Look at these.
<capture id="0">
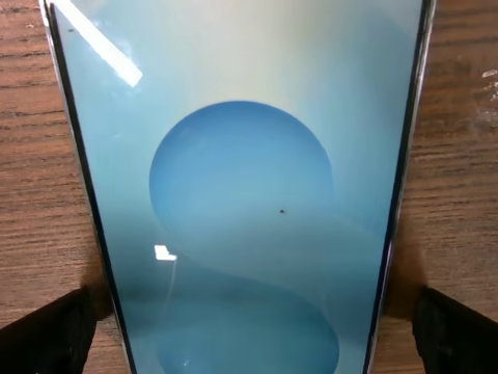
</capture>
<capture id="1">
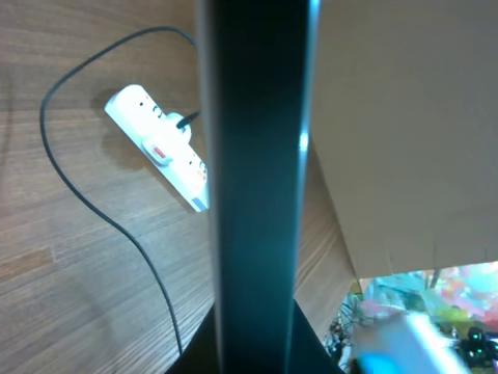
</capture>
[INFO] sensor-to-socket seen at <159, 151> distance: 17 in
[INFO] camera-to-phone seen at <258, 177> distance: 2 in
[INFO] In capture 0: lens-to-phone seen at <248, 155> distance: 3 in
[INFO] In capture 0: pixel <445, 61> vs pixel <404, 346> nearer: pixel <445, 61>
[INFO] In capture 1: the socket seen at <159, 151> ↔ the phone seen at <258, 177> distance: 16 in
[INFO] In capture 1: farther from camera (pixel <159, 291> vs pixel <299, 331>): pixel <159, 291>
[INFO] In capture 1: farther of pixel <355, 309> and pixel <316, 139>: pixel <355, 309>
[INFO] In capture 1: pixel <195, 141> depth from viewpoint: 22 in
